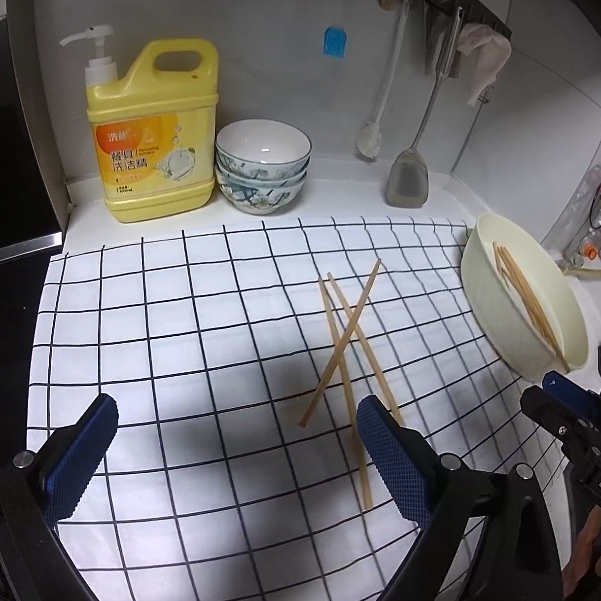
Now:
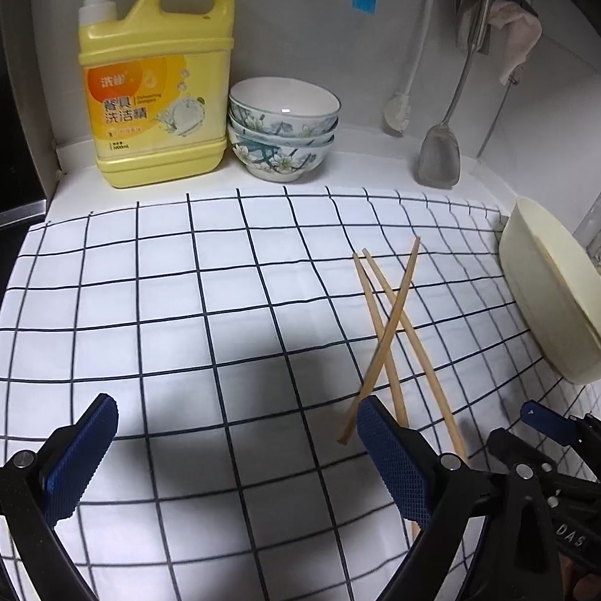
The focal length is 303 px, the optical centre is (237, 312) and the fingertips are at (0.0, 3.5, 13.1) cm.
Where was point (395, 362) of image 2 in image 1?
[347, 365]
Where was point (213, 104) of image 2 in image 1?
[202, 152]
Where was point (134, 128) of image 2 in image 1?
[136, 175]
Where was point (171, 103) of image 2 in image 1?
[167, 154]
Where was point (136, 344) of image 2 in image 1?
[147, 354]
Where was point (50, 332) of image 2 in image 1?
[79, 346]
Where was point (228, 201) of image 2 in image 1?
[216, 237]
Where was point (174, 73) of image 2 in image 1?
[169, 129]
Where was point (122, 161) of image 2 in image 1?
[127, 202]
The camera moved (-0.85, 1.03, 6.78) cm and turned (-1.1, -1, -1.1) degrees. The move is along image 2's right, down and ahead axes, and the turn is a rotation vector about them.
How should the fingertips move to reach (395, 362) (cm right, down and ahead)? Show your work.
In image 1: (347, 365)
Lens distortion: too large to triangulate
Depth: about 20.1 cm
Right of the camera: about 11.7 cm
Down from the camera: about 3.7 cm
From the fingertips = (right, down, depth) - fingertips = (11.7, 3.7, 20.1) - (0.0, 3.5, 13.1) = (11.7, 0.2, 7.0) cm
Between the fingers? no
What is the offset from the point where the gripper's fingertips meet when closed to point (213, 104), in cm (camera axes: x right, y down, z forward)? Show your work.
In image 1: (202, 152)
Lens distortion: too large to triangulate
Depth: about 24.0 cm
Right of the camera: about -2.3 cm
Down from the camera: about -19.9 cm
From the fingertips = (right, down, depth) - fingertips = (-2.3, -19.9, 24.0) - (0.0, 3.5, 13.1) = (-2.3, -23.4, 10.9) cm
Between the fingers? no
